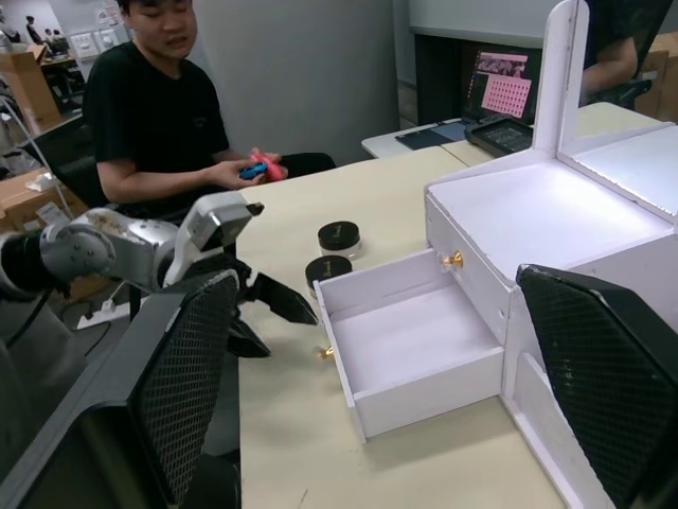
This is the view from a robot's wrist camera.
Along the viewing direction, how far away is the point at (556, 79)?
It's 34.7 cm away.
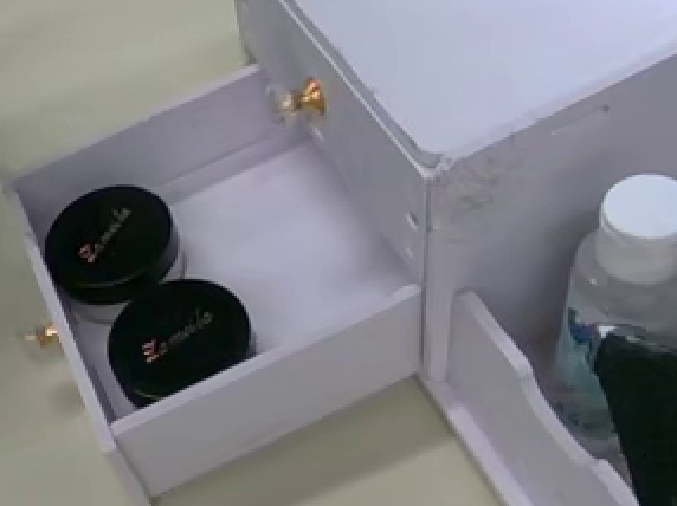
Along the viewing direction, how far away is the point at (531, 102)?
It's 27.9 cm away.
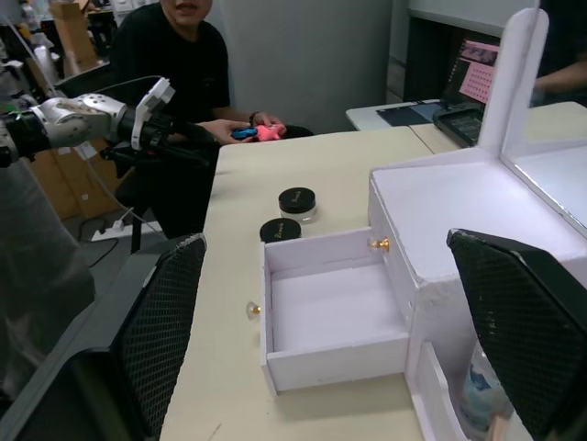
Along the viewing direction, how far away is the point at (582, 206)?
It's 26.6 cm away.
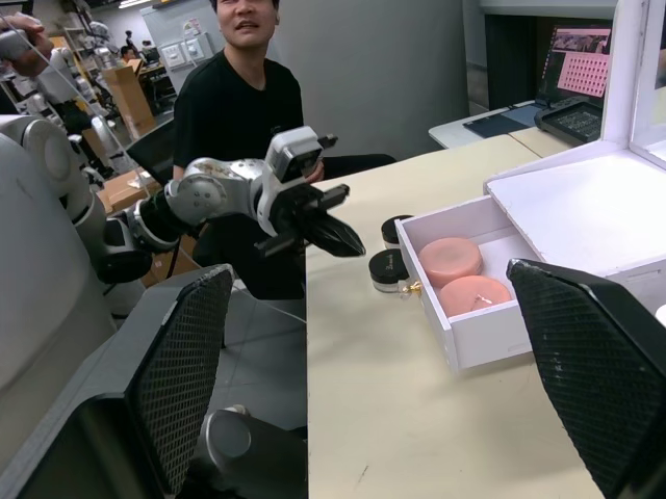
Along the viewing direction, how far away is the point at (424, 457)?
It's 30.5 cm away.
